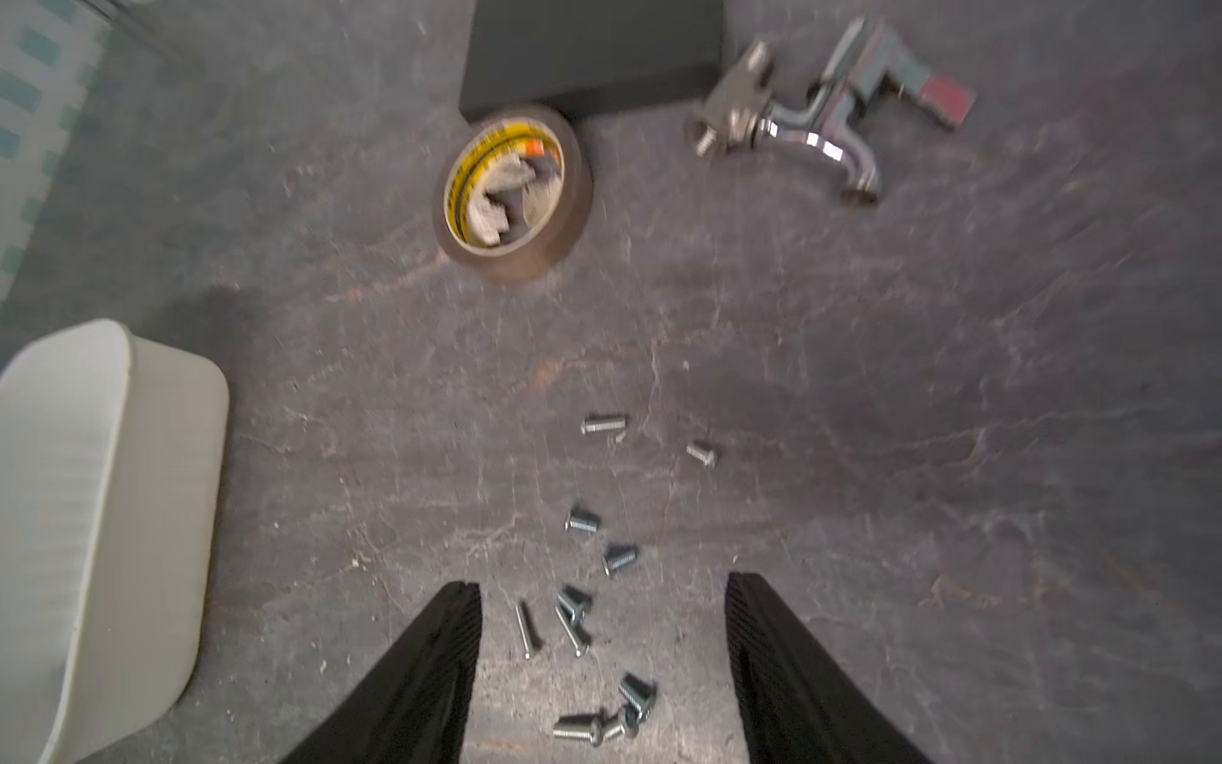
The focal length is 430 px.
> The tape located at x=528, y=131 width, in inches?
3.9 inches
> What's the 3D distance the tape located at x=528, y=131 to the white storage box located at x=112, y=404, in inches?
11.8 inches
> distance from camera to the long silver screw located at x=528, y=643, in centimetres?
21.2 centimetres
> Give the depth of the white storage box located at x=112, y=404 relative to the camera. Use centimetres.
26.1 centimetres
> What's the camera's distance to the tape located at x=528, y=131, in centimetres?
26.3 centimetres
